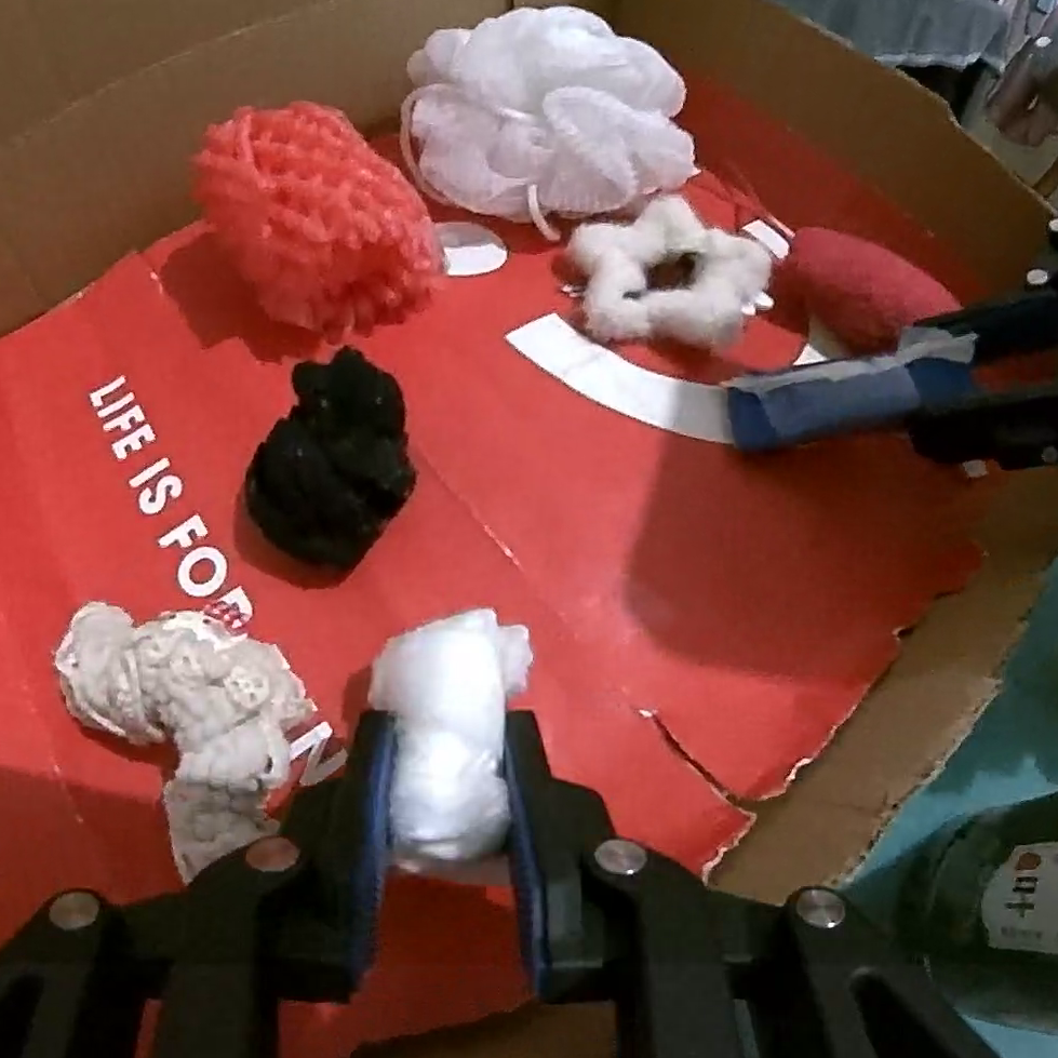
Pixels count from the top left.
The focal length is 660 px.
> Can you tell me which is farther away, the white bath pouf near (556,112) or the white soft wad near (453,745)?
I think the white bath pouf.
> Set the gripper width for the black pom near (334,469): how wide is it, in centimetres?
3.3 centimetres or so.
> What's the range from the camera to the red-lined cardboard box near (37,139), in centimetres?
14.3 centimetres or so.
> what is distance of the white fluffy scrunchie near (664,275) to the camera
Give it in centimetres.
Somewhere near 18.4 centimetres.
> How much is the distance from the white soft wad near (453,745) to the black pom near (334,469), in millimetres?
That's roughly 59 millimetres.
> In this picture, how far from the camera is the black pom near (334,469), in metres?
It's roughly 0.131 metres from the lens.
